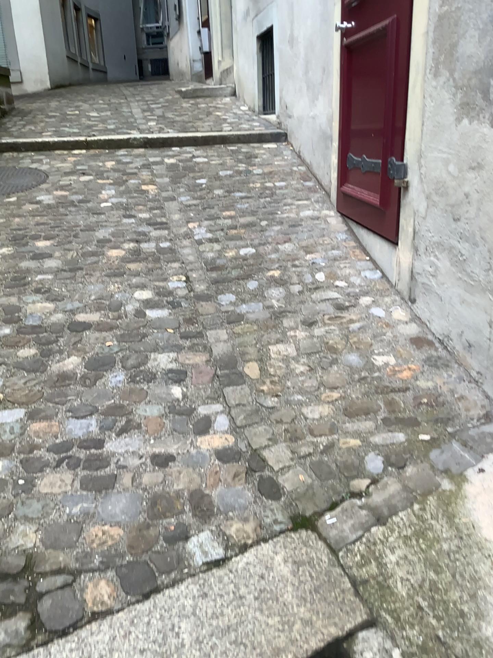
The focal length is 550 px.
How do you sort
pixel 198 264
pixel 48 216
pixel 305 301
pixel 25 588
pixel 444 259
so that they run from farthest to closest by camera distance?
pixel 48 216 → pixel 198 264 → pixel 305 301 → pixel 444 259 → pixel 25 588

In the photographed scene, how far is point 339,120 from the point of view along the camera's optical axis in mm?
3092

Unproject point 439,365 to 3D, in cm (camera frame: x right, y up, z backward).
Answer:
(69, -15, -193)

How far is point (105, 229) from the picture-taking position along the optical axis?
3066 mm

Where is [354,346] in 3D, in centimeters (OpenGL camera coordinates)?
(41, -10, -206)

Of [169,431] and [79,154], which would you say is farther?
[79,154]

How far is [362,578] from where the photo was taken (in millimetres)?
1307

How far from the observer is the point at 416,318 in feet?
7.21

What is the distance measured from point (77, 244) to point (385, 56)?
1.74 meters

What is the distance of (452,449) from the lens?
1.61 meters

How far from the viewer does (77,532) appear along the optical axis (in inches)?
54.6

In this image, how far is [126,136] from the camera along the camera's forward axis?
4.72 meters

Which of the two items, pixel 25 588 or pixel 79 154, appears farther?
pixel 79 154

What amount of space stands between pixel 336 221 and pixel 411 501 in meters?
1.96

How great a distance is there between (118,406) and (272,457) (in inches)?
21.8

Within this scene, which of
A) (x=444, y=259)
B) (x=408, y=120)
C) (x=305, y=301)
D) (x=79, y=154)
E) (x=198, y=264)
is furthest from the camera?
(x=79, y=154)

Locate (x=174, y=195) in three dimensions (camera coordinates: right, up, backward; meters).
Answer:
(-0.46, 0.82, -3.55)

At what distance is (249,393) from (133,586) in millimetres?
778

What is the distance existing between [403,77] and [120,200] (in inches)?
75.3

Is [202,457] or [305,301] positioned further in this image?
[305,301]

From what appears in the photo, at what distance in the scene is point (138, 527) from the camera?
142 centimetres

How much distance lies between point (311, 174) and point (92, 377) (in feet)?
8.12

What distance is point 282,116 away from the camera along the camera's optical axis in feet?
15.5
